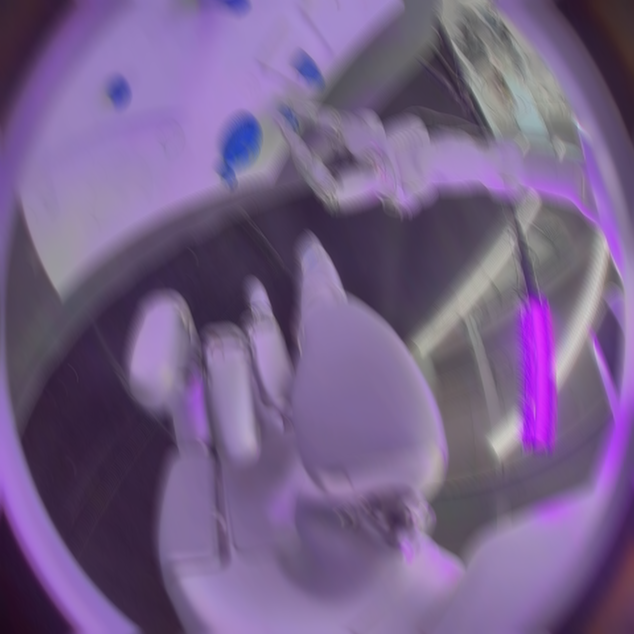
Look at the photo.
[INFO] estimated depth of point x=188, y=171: 0.15 meters.
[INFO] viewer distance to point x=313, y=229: 0.83 meters.
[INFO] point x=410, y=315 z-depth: 0.96 meters.
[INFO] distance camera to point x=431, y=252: 0.75 meters.
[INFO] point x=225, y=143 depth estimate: 0.17 meters.
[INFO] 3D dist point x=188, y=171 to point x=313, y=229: 0.72 meters.
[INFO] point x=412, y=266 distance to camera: 0.81 meters.
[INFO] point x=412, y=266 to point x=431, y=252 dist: 0.11 meters.
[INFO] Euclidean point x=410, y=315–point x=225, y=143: 1.07 meters.
